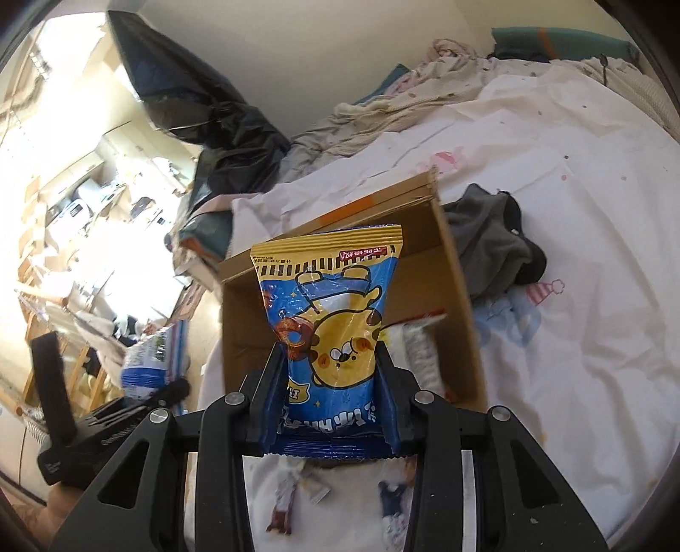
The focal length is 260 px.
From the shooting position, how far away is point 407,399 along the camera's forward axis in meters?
0.076

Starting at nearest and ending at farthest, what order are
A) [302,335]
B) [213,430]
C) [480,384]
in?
[213,430] < [302,335] < [480,384]

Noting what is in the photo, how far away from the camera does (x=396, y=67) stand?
114.5 cm

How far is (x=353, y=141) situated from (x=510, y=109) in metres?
0.555

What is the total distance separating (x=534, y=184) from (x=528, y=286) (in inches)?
7.00

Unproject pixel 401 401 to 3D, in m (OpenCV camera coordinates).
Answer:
(0.023, 0.038, 0.075)

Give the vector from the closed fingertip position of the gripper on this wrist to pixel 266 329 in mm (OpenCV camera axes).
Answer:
(-94, 33, 245)

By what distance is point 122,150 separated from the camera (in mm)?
2103

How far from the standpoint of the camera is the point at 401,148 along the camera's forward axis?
630 millimetres

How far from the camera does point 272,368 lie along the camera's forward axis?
91 mm

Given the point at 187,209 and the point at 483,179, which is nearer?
the point at 483,179

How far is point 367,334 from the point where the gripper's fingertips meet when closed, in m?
0.041

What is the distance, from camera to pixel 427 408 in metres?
0.069

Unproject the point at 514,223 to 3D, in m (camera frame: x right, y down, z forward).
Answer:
(0.230, -0.074, 0.260)

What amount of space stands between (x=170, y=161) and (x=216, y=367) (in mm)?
3411

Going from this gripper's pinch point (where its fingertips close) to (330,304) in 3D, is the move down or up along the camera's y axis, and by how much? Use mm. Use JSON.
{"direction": "up", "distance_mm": 29}

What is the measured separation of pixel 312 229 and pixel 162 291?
8.765ft

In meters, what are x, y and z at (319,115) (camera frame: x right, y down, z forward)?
(-0.061, -1.050, 1.404)

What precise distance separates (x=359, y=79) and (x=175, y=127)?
3.574 feet

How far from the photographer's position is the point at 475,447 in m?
0.062

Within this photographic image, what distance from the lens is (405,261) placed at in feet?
0.991

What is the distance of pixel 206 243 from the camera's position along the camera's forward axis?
60.8 centimetres

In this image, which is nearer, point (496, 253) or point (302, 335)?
point (302, 335)

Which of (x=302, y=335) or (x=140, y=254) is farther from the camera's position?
(x=140, y=254)

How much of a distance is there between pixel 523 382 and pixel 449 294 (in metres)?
0.127

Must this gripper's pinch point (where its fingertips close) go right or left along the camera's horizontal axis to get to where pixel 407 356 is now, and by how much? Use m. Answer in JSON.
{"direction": "right", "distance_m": 0.073}

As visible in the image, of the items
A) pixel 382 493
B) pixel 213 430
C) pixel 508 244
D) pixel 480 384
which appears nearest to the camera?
pixel 213 430
